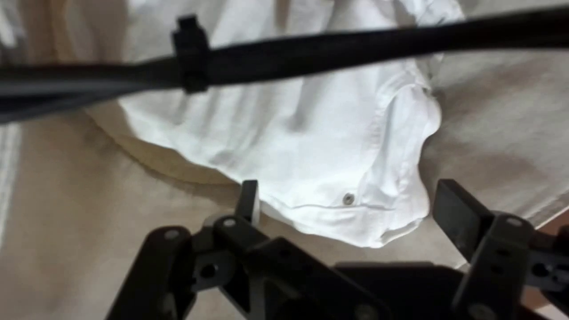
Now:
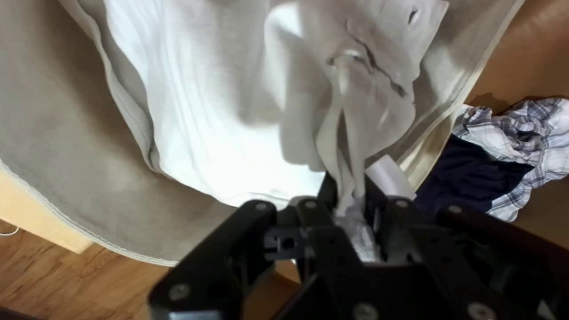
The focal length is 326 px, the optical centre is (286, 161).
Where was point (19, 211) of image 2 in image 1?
out of view
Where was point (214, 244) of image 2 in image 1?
on the gripper
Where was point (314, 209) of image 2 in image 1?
on the gripper
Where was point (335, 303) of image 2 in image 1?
on the gripper
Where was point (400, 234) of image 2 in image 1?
on the gripper
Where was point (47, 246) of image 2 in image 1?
out of view
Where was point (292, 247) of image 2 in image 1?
on the gripper
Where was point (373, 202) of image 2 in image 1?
on the gripper
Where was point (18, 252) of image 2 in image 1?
out of view
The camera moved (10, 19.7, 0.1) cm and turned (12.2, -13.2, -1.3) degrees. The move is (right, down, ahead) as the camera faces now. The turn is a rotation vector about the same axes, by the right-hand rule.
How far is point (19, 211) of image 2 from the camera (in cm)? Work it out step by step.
In image 1: out of view, so can't triangulate
Depth ≈ 70.8 cm
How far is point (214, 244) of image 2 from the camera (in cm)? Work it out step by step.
In image 1: it moves with the camera, so can't triangulate
Depth ≈ 10.3 cm
